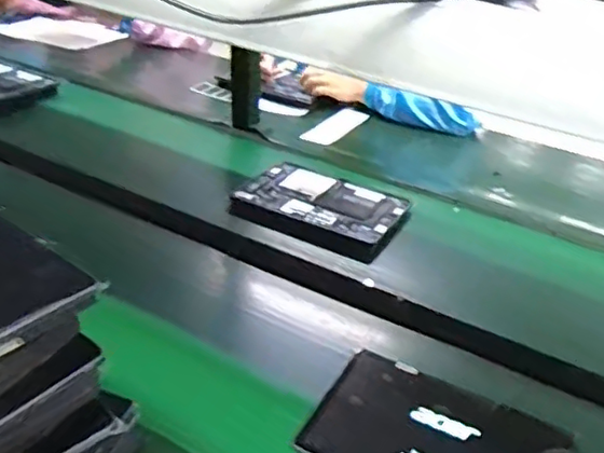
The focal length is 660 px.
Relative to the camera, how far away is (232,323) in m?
1.155

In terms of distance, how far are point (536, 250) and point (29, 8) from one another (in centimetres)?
162.3

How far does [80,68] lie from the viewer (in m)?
1.878

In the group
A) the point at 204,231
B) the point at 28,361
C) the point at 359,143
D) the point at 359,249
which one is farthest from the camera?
the point at 359,143

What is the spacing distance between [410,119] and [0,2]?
1.280 m

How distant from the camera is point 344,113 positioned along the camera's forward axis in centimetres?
145.0

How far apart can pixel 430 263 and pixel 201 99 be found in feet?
2.925

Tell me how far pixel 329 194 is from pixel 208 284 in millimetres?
256

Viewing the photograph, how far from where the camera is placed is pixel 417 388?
28.60 inches

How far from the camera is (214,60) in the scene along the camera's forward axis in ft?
5.926

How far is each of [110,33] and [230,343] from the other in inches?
42.51

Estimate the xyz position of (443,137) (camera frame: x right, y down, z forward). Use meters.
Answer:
(0.314, -0.197, 1.447)

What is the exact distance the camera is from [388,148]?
1426mm

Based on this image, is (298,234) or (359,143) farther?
(359,143)

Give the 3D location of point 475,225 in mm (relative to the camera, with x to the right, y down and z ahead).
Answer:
(301, -1, 1132)

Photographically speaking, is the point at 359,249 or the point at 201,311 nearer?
the point at 359,249

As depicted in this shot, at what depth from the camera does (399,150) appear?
1438 millimetres

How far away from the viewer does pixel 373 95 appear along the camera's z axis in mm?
1399

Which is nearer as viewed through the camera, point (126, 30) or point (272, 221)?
point (272, 221)

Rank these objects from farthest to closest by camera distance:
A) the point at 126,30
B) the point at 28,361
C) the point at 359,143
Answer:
the point at 126,30 > the point at 359,143 > the point at 28,361

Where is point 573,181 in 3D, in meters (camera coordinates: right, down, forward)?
(0.615, -0.102, 1.467)

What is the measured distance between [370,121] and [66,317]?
3.156 ft

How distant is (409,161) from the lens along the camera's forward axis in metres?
1.456
